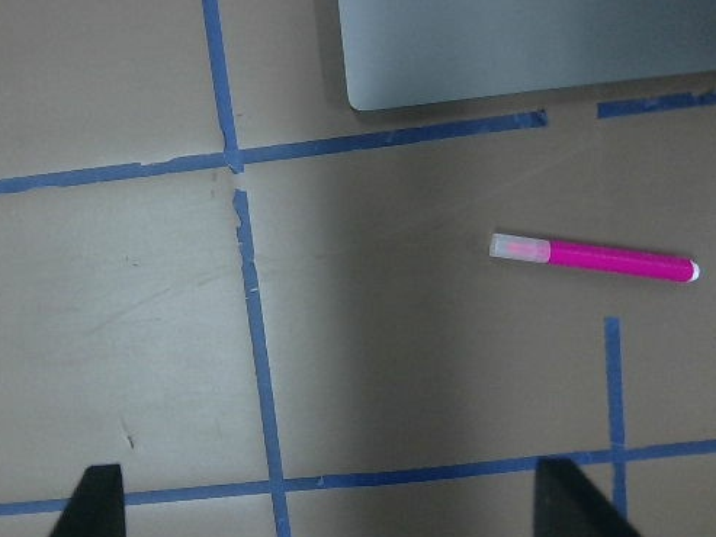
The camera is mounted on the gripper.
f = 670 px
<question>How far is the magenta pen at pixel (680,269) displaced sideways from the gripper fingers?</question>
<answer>Just about 254 mm right.</answer>
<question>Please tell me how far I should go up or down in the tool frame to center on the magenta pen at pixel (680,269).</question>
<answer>You need 5 mm up.</answer>
